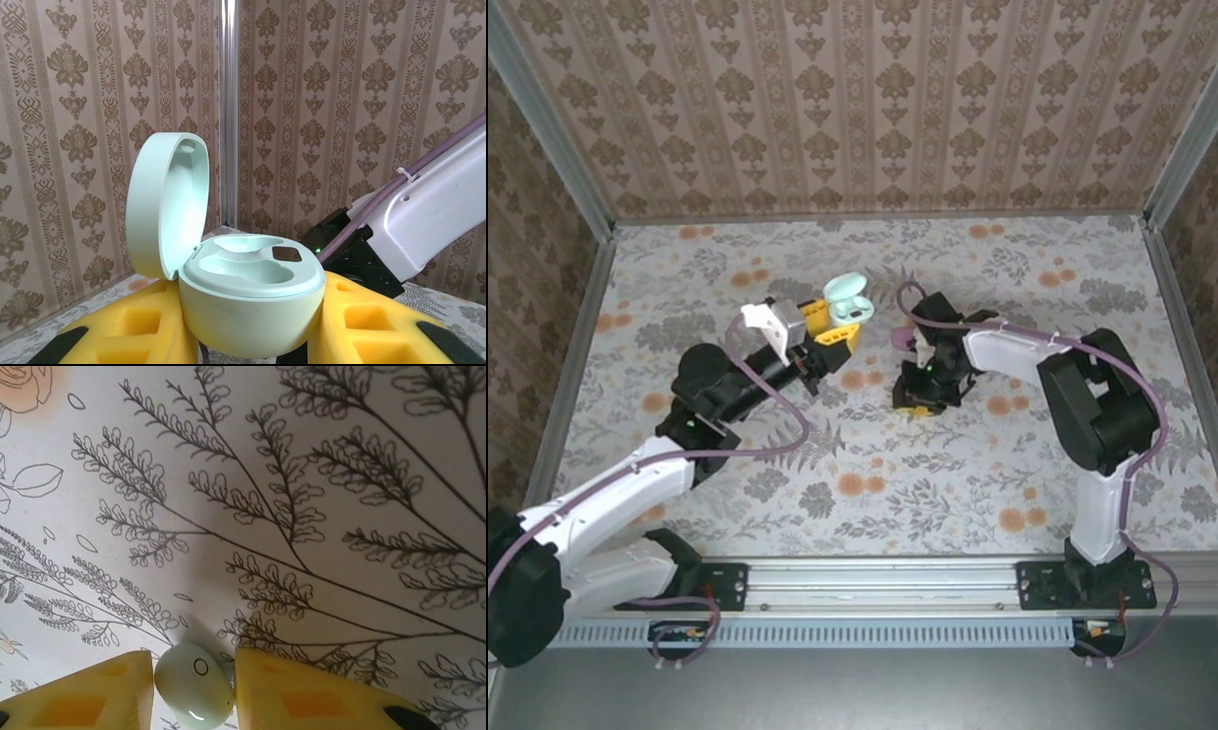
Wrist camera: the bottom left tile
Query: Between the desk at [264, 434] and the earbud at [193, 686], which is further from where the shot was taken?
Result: earbud
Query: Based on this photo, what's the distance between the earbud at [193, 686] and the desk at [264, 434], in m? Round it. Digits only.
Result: 0.06
